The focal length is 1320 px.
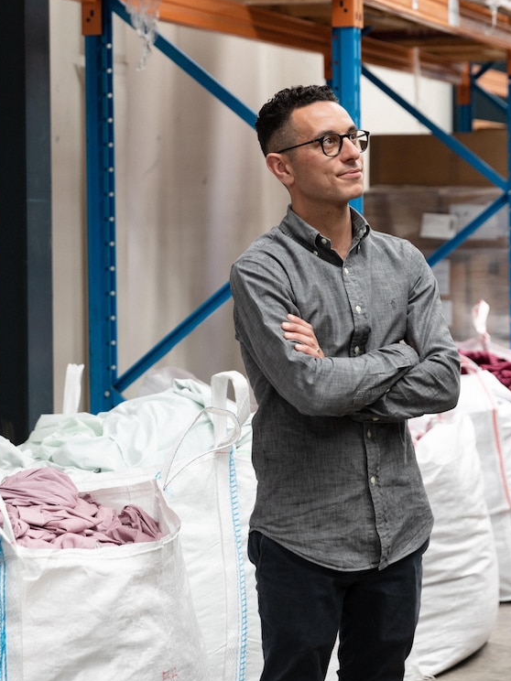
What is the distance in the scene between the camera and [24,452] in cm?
379

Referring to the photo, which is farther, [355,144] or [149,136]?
[149,136]

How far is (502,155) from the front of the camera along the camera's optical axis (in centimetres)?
703

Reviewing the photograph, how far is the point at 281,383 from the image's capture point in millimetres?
2762

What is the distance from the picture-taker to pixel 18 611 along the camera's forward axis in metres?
2.86

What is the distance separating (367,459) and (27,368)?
8.29ft

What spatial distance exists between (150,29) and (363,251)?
1.83 meters

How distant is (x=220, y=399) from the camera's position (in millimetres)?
3426

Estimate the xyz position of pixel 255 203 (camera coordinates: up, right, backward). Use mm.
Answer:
(763, 3, -7350)

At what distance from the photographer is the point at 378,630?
288 cm

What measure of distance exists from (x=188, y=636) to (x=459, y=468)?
1924 millimetres

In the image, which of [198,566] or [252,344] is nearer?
[252,344]

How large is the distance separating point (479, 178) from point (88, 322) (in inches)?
102

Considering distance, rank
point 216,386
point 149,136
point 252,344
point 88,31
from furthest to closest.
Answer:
point 149,136, point 88,31, point 216,386, point 252,344

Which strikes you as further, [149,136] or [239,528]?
[149,136]

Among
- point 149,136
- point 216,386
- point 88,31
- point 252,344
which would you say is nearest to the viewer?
point 252,344

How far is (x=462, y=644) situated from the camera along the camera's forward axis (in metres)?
4.95

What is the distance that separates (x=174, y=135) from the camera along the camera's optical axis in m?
6.42

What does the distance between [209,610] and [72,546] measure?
2.11 feet

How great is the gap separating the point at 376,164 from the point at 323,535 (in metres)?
4.77

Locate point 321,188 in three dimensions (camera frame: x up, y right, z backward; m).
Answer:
(0.33, 0.15, -2.88)

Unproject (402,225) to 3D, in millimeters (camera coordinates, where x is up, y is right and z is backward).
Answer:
(617, 789, -7083)

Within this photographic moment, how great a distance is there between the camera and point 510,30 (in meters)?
6.38
